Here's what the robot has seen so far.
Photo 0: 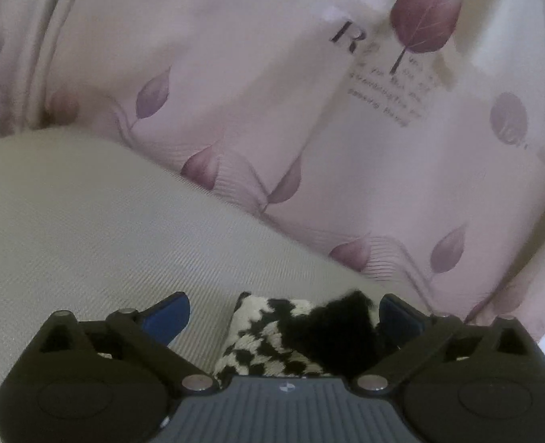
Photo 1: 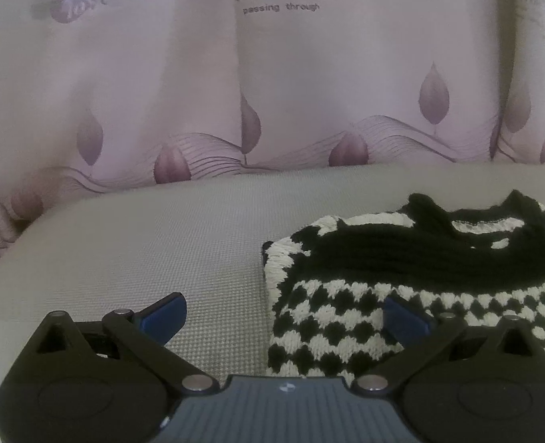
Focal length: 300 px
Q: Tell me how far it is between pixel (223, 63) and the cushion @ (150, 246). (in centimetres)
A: 24 centimeters
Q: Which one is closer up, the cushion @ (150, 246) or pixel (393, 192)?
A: The cushion @ (150, 246)
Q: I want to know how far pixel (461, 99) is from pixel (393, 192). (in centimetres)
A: 21 centimeters
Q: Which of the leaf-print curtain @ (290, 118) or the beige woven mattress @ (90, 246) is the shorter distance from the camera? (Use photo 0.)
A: The beige woven mattress
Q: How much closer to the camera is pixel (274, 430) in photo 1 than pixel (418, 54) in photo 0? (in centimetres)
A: 22 centimeters
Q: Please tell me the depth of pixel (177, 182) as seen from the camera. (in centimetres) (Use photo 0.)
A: 41 centimeters
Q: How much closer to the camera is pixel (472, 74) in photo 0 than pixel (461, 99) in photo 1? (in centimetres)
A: 7 centimeters
